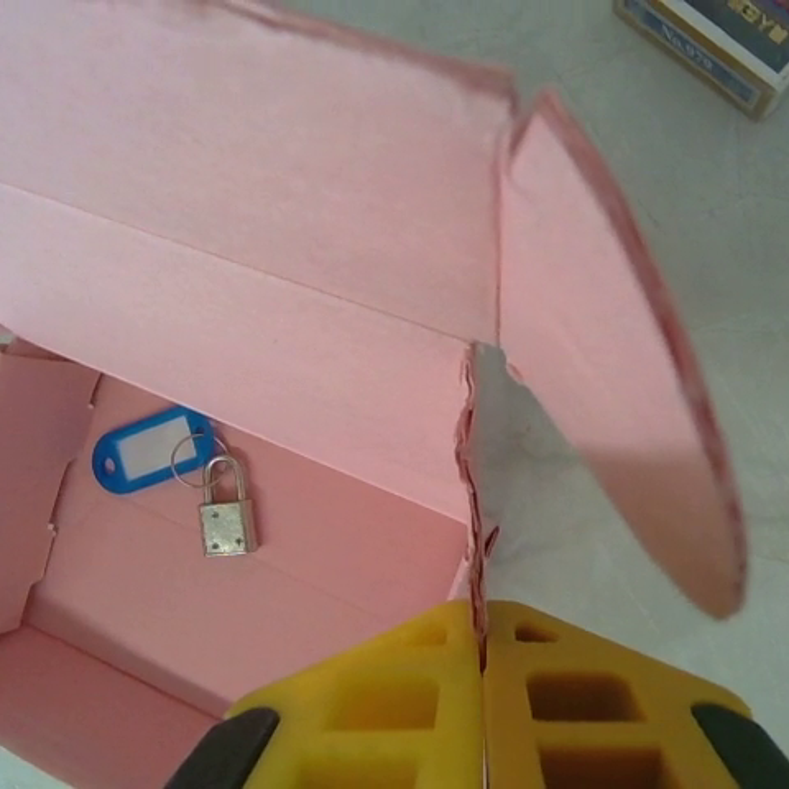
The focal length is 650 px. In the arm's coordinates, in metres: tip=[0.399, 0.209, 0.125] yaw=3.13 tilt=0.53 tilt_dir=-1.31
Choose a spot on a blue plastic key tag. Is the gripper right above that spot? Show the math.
Blue plastic key tag: at (148, 449)
Going straight down, the gripper lands at: (537, 527)
Gap right in the picture ≈ -0.133 m
Gap up in the picture ≈ 0.024 m
Picture right, in the arm's axes = (cos(yaw), sin(yaw)) = (cos(3.13), sin(3.13)) = (-1.000, 0.012)
Picture up, in the arm's axes = (-sin(yaw), cos(yaw)) = (-0.012, -1.000)
Move = gap right * picture right + gap up * picture up = -0.133 * (-1.000, 0.012) + 0.024 * (-0.012, -1.000) = (0.133, -0.026) m
Target = tip + move = (0.399, 0.209) + (0.133, -0.026) = (0.532, 0.183) m
Length of the move = sqrt(0.133^2 + (-0.026)^2) = 0.136 m
Lined up (within 0.02 m)? 0.136 >= 0.02, so no
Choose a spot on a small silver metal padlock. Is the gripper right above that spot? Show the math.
Small silver metal padlock: at (224, 512)
Going straight down, the gripper lands at: (537, 527)
Gap right in the picture ≈ -0.102 m
Gap up in the picture ≈ 0.004 m
Picture right, in the arm's axes = (cos(yaw), sin(yaw)) = (cos(3.13), sin(3.13)) = (-1.000, 0.012)
Picture up, in the arm's axes = (-sin(yaw), cos(yaw)) = (-0.012, -1.000)
Move = gap right * picture right + gap up * picture up = -0.102 * (-1.000, 0.012) + 0.004 * (-0.012, -1.000) = (0.102, -0.005) m
Target = tip + move = (0.399, 0.209) + (0.102, -0.005) = (0.501, 0.204) m
Length of the move = sqrt(0.102^2 + (-0.005)^2) = 0.102 m
Lined up (within 0.02 m)? 0.102 >= 0.02, so no
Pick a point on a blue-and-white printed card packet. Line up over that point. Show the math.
Blue-and-white printed card packet: at (740, 43)
Going straight down, the gripper lands at: (537, 527)
Gap right in the picture ≈ 0.059 m
Gap up in the picture ≈ 0.135 m
Picture right, in the arm's axes = (cos(yaw), sin(yaw)) = (cos(3.13), sin(3.13)) = (-1.000, 0.012)
Picture up, in the arm's axes = (-sin(yaw), cos(yaw)) = (-0.012, -1.000)
Move = gap right * picture right + gap up * picture up = 0.059 * (-1.000, 0.012) + 0.135 * (-0.012, -1.000) = (-0.061, -0.134) m
Target = tip + move = (0.399, 0.209) + (-0.061, -0.134) = (0.338, 0.075) m
Length of the move = sqrt((-0.061)^2 + (-0.134)^2) = 0.147 m
Lined up already (within 0.02 m)? 0.147 >= 0.02, so no
